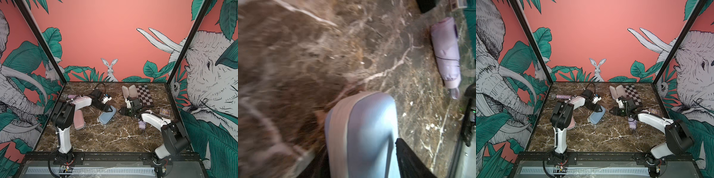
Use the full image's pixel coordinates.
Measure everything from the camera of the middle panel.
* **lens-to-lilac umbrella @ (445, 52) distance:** 22.9 cm
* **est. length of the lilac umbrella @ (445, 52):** 22.0 cm
